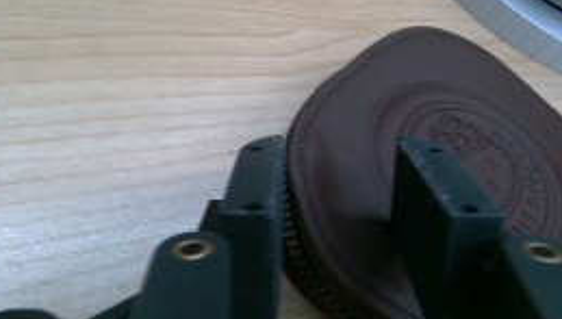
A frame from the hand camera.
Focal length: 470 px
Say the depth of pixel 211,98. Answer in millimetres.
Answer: It's about 147mm away.
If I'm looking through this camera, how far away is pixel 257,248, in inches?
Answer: Pixel 257,248 sits about 2.9in away.
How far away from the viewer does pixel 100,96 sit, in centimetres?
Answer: About 13.3cm from the camera.
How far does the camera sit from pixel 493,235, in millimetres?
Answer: It's about 70mm away.
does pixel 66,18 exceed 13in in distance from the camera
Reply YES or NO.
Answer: NO
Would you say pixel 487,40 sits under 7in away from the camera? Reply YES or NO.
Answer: NO
